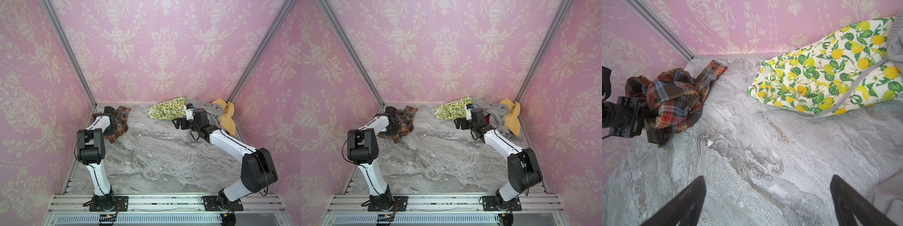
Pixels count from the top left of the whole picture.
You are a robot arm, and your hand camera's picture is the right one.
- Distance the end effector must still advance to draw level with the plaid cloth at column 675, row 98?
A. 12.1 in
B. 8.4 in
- A.
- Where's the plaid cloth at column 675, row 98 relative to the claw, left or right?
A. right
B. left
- B.
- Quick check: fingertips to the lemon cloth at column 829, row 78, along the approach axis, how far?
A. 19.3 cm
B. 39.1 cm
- A.
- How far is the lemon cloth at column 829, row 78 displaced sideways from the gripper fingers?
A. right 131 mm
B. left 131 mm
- A.
